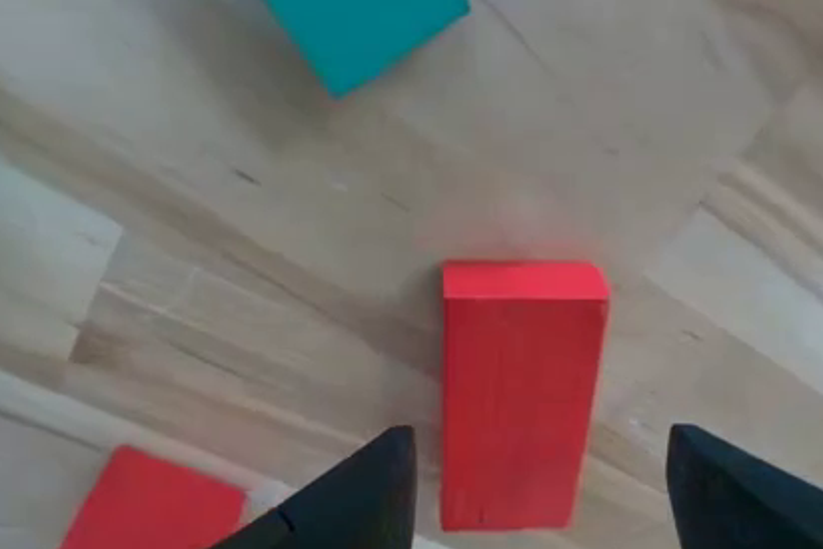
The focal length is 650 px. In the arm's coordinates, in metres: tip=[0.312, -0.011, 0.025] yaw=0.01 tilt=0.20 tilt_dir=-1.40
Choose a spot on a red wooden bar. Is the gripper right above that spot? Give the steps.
Red wooden bar: at (522, 388)
Going straight down, the gripper lands at: (538, 384)
Offset right in the picture ≈ -0.003 m
Offset up in the picture ≈ -0.001 m
Picture right, in the arm's axes = (cos(yaw), sin(yaw)) = (cos(0.01), sin(0.01)) = (1.000, 0.010)
Picture up, in the arm's axes = (-sin(yaw), cos(yaw)) = (-0.010, 1.000)
Move = offset right * picture right + offset up * picture up = -0.003 * (1.000, 0.010) + (-0.001) * (-0.010, 1.000) = (-0.003, -0.001) m
Goal = tip + move = (0.312, -0.011) + (-0.003, -0.001) = (0.309, -0.012) m
Length of the move = sqrt((-0.003)^2 + (-0.001)^2) = 0.003 m
Lined up (within 0.02 m)? 0.003 < 0.02, so yes
